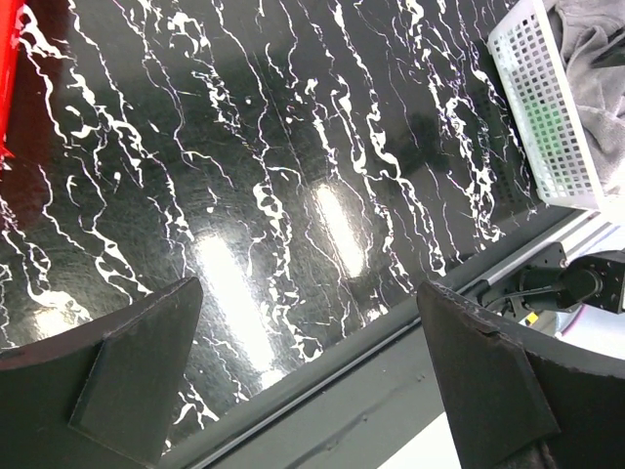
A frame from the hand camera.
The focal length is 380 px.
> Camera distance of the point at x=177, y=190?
Its depth is about 37.6 cm.
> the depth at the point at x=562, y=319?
Roughly 61.1 cm.
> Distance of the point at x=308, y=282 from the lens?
It's roughly 42.9 cm from the lens.
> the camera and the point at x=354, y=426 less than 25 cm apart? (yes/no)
no
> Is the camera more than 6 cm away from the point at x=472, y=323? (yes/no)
yes
